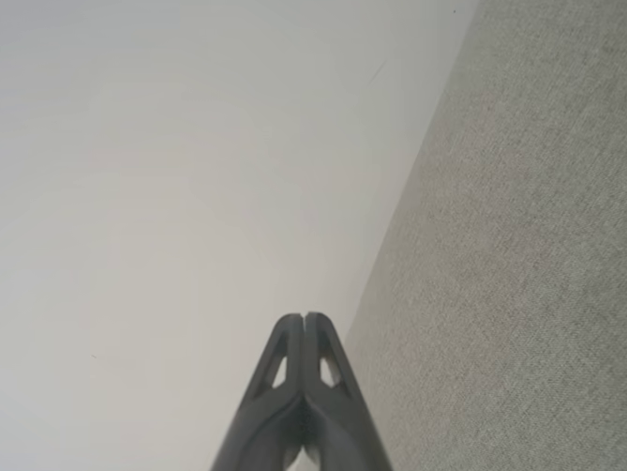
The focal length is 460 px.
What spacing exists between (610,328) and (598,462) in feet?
0.15

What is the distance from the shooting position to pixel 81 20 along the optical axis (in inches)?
18.85

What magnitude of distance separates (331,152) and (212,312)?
276 millimetres

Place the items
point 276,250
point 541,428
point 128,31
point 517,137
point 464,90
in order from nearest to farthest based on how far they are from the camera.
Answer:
point 541,428 < point 517,137 < point 464,90 < point 128,31 < point 276,250

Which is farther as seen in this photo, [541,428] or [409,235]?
[409,235]

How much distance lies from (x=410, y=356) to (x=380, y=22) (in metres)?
0.38

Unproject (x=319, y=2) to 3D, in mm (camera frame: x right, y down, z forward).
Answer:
(6, -254, 509)

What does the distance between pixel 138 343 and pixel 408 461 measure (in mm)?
478

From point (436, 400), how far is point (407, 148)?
39.7 centimetres

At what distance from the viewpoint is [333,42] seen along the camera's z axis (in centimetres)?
53.1

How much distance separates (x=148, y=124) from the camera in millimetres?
547

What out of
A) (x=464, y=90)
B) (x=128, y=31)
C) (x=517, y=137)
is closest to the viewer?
(x=517, y=137)

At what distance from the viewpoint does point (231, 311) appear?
654 mm

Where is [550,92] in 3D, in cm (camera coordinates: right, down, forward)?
(11.3, -6.8, 22.4)

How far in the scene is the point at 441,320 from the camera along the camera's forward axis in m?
0.28

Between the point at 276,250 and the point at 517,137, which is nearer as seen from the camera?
the point at 517,137

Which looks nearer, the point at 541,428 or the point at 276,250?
the point at 541,428

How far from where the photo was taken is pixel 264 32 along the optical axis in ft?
1.70

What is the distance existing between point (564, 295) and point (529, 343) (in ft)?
0.09

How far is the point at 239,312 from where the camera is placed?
0.66 m

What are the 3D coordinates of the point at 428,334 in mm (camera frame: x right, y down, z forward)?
(73, 63, 294)

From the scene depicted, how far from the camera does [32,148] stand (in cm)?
52.4

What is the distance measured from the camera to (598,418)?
16.2 centimetres
